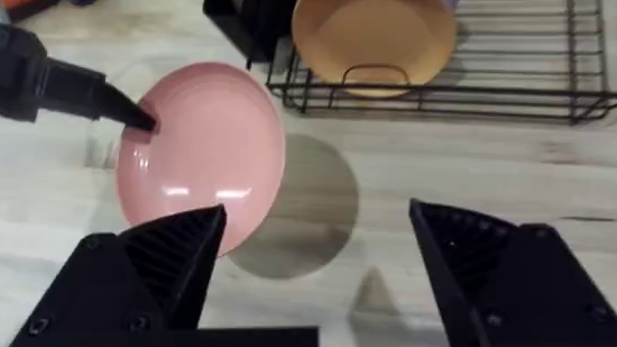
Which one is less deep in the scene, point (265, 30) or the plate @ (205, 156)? The plate @ (205, 156) is the nearer one.
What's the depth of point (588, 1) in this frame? About 49.5 centimeters from the camera.
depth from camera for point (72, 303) 13.0 centimeters or so.
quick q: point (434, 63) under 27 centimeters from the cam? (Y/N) N.
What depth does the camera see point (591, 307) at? The camera is 12.2 centimeters from point (591, 307).
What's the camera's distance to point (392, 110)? Estimated at 51.2 centimeters.
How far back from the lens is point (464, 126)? I'd say 48.3 centimeters.
